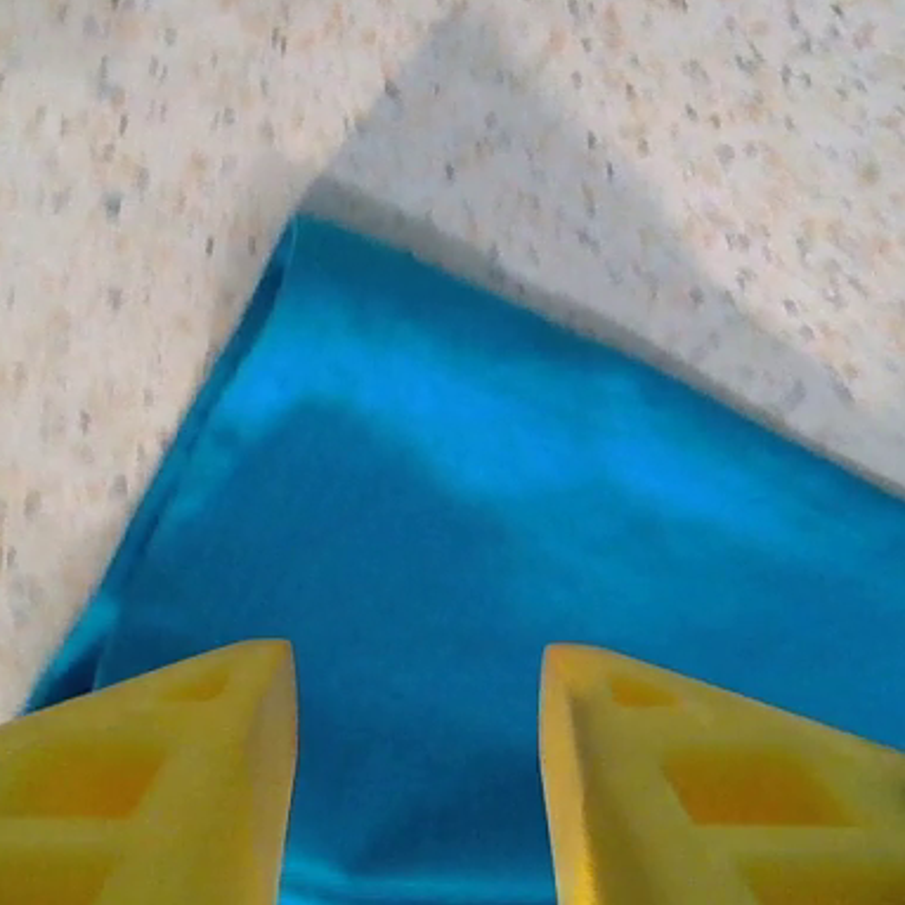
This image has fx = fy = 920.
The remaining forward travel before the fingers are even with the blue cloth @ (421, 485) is 7.6 centimeters.
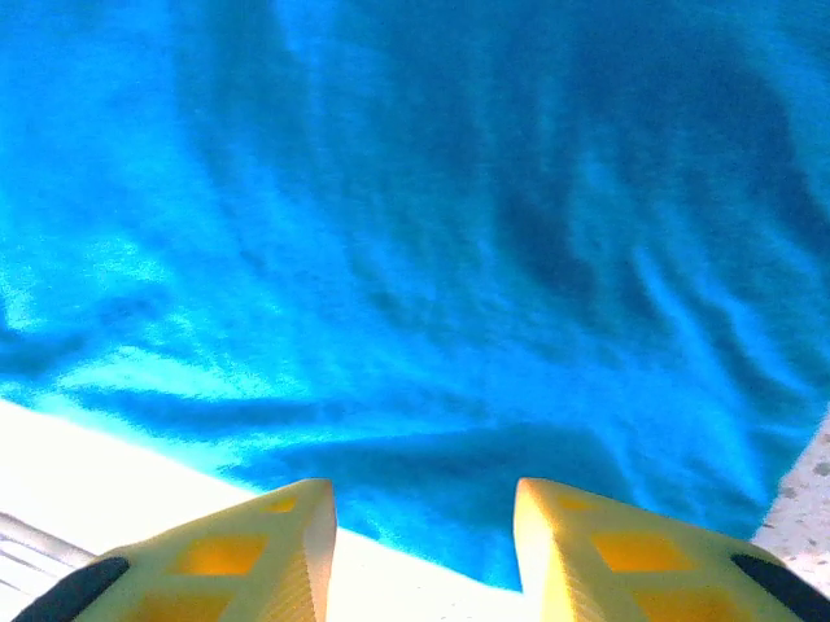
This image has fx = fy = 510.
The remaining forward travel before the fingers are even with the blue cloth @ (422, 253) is 5.0 centimeters.
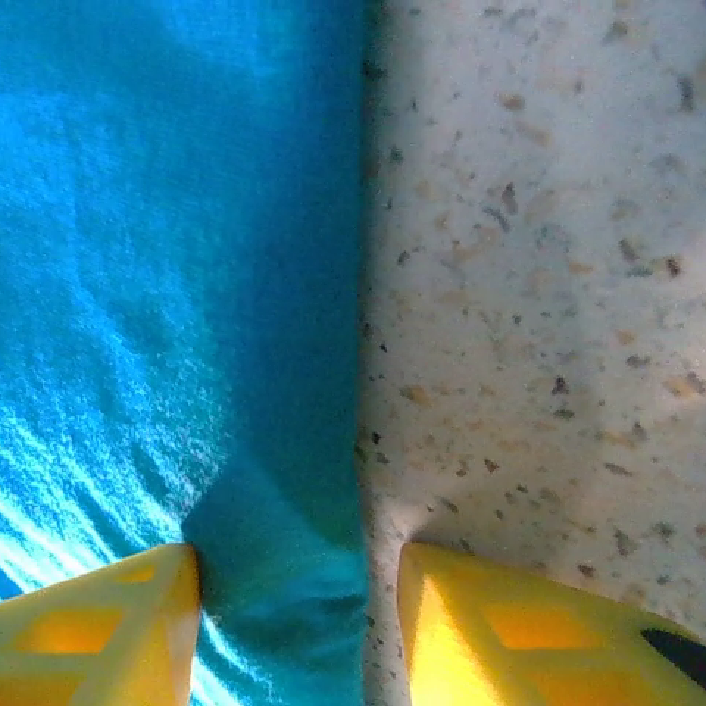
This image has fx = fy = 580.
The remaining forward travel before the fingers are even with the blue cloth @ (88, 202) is 1.7 centimeters.
